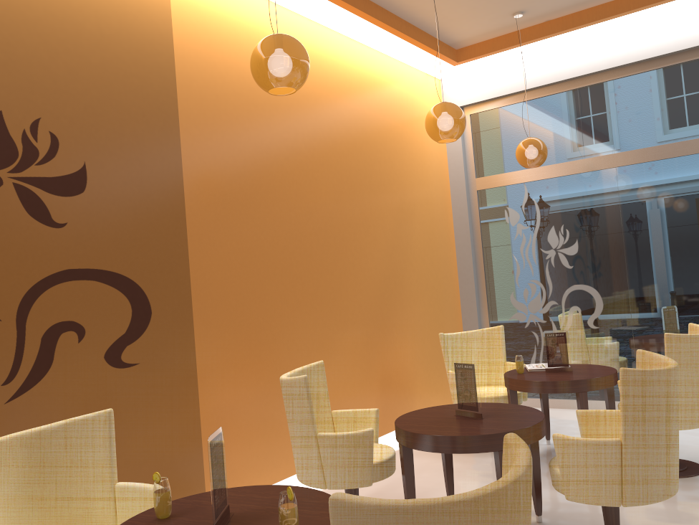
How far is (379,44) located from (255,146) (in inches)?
85.7

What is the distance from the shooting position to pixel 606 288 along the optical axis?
661cm

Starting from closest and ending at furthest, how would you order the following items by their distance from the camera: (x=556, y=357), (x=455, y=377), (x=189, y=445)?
(x=455, y=377)
(x=189, y=445)
(x=556, y=357)

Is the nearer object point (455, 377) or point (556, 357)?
point (455, 377)

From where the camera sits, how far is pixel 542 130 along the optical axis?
6973mm

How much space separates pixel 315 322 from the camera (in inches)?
207

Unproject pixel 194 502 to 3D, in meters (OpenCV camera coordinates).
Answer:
(-0.64, 0.98, 2.61)

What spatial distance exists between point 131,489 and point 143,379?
40.1 inches

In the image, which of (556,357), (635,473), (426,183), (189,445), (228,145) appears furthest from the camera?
(426,183)

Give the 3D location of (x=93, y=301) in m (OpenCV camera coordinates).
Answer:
(-1.47, 0.22, 3.65)

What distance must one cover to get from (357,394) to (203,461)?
70.6 inches

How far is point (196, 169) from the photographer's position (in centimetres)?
436

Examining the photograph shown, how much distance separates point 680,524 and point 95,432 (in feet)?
10.6

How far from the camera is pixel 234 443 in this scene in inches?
174

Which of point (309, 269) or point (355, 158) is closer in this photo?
point (309, 269)

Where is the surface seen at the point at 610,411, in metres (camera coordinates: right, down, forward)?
(1.50, 0.85, 3.66)

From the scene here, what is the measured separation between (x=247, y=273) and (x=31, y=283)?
5.28 ft

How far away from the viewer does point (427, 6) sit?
229 inches

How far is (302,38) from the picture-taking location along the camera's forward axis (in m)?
5.47

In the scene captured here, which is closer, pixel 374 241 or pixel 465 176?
pixel 374 241

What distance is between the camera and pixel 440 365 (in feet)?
22.8

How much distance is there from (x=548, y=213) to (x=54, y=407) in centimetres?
533

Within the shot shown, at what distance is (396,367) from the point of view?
6219 mm
